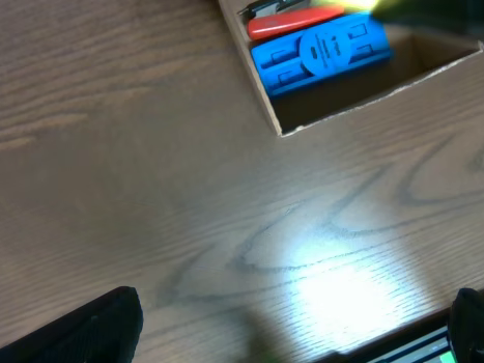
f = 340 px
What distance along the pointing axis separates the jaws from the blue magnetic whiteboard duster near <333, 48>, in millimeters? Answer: The approach depth from the fingertips to the blue magnetic whiteboard duster near <333, 48> is about 296mm.
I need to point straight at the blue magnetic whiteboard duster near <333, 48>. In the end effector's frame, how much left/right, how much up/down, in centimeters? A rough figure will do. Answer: The in-plane displacement from the gripper axis to the blue magnetic whiteboard duster near <333, 48> amounts to 4cm right and 5cm up.
